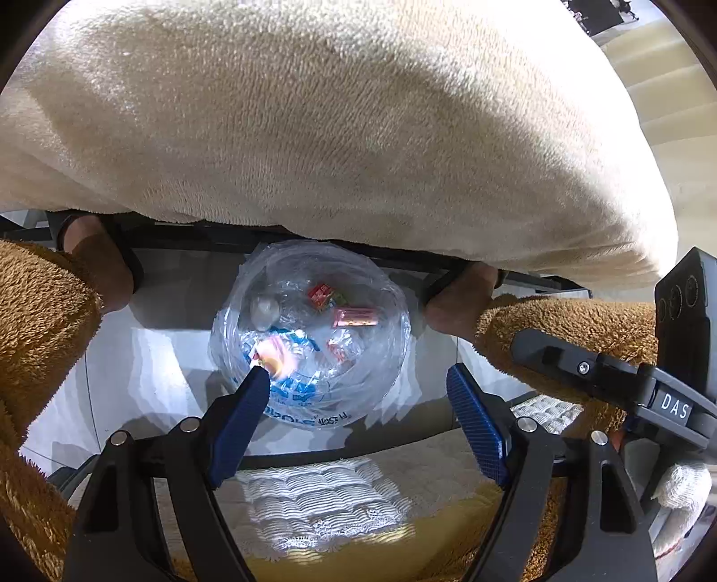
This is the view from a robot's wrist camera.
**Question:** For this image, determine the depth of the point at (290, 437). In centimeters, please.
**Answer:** Roughly 44.7 centimeters from the viewpoint.

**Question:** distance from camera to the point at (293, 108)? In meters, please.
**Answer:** Maybe 0.068 meters.

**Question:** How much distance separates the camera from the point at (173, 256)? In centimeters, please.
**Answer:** About 37.8 centimeters.

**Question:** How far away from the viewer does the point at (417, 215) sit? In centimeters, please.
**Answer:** Maybe 14.8 centimeters.

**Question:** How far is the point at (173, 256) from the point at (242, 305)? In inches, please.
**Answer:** ~7.7 inches

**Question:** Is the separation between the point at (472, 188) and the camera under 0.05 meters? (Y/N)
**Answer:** N

